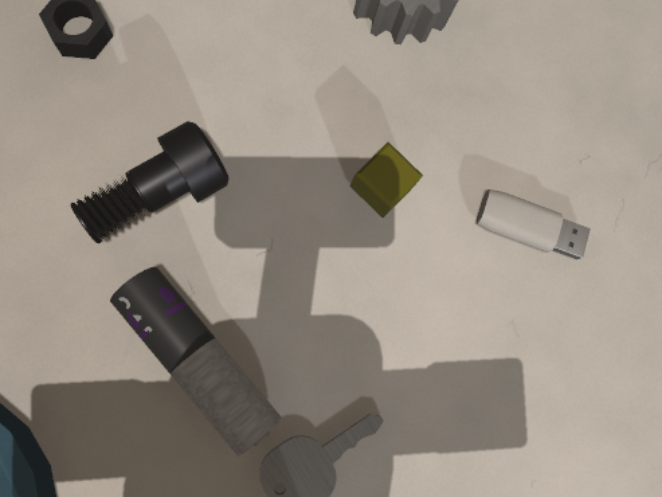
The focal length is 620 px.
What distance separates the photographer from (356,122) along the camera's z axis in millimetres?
236

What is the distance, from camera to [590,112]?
0.25 m

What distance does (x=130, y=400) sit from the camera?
0.21 meters

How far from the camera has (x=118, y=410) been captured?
208 mm

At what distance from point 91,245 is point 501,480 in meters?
0.17

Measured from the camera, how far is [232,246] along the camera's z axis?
8.76 inches

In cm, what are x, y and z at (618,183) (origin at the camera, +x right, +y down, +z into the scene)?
(11.4, -2.6, 24.3)

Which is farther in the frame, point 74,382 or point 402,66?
point 402,66

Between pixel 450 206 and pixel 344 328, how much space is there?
0.201 feet

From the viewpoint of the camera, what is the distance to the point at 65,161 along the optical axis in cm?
22.2

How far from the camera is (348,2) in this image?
245mm

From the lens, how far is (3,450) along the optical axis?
0.19 meters

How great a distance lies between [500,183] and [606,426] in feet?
0.32

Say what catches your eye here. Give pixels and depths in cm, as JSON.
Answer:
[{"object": "cube", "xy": [386, 179], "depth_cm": 21.5}, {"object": "bolt", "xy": [156, 183], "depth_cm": 20.4}, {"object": "USB stick", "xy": [531, 224], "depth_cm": 22.6}, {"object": "battery", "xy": [195, 359], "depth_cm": 19.6}, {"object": "nut", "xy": [69, 11], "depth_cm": 22.8}, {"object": "key", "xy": [309, 468], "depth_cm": 20.7}]

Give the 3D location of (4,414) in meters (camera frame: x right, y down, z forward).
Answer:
(-0.102, 0.052, 0.199)

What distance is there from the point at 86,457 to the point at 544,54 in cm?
22.6

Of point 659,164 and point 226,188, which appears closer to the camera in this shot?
point 226,188
